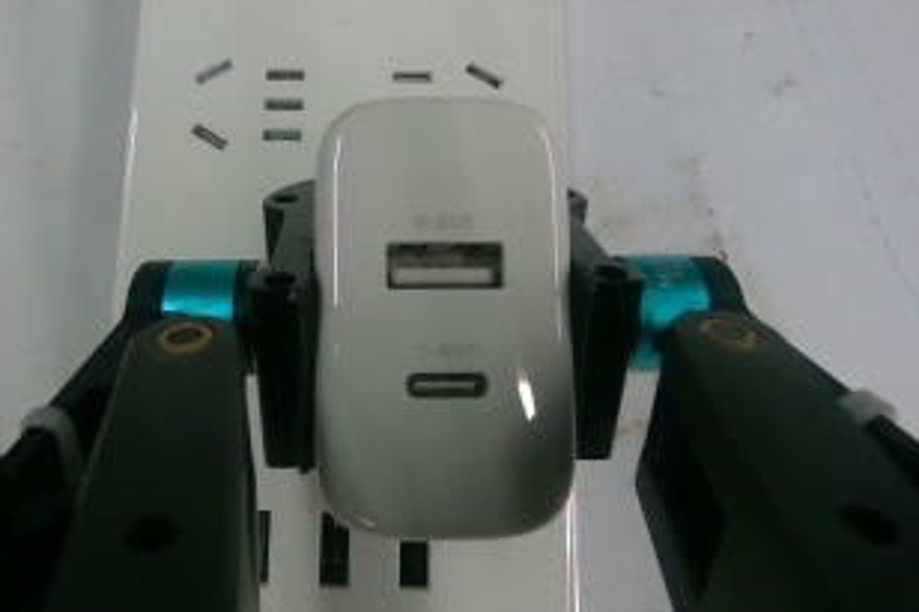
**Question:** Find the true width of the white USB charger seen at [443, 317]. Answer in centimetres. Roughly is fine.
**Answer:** 3 centimetres

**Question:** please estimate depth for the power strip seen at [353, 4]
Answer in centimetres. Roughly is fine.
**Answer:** 13 centimetres

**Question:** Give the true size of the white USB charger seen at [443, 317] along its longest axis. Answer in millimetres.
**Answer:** 60 millimetres

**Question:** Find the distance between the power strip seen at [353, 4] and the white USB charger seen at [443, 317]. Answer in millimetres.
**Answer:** 76 millimetres

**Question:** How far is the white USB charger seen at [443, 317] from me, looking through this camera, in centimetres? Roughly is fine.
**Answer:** 9 centimetres

